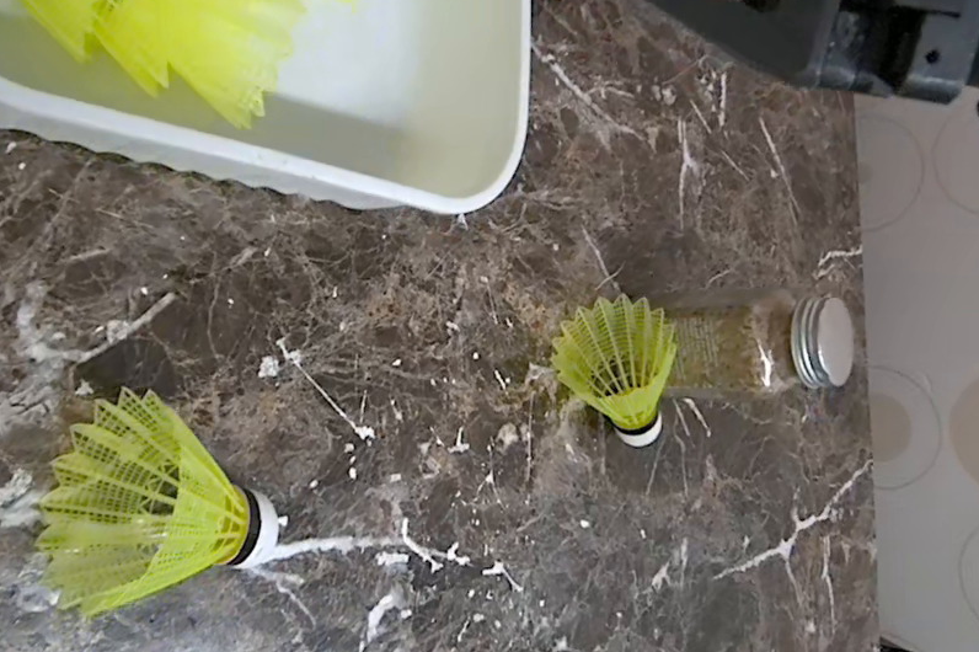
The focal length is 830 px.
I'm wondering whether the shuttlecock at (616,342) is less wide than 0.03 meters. no
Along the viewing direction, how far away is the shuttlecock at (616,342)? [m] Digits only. 0.445
